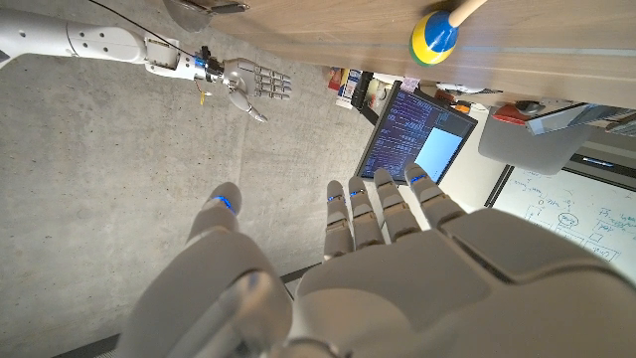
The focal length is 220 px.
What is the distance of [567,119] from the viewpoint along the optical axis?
0.590 meters

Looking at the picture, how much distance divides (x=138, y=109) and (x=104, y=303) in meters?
0.953

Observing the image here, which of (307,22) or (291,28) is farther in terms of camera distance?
(291,28)

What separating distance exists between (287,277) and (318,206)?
2.176ft

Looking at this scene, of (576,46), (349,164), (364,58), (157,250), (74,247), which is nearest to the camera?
(576,46)

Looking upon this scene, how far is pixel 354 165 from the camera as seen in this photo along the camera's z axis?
2.016 meters

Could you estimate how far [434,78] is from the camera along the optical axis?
2.042ft

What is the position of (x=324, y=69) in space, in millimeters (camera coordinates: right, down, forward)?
(35, -716, 1420)

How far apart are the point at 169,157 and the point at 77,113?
33.1cm

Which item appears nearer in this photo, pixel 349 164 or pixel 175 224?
pixel 175 224

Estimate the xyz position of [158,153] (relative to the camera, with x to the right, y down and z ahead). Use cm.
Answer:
(-76.7, -16.0, 105.3)

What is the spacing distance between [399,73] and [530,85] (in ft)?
1.075

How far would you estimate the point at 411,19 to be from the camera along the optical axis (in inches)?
13.04

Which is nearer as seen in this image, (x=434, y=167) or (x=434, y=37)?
(x=434, y=37)

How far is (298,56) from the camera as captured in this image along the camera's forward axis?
3.201ft

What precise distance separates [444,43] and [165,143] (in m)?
1.189

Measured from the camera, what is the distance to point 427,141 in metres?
1.022

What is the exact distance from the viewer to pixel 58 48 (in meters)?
0.437

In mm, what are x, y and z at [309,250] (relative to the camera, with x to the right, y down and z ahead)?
(-89, 521, 2079)

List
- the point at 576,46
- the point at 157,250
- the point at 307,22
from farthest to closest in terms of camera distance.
1. the point at 157,250
2. the point at 307,22
3. the point at 576,46

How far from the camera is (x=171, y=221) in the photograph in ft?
3.958

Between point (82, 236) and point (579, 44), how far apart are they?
62.60 inches

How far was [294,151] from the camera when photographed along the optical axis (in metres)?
1.542
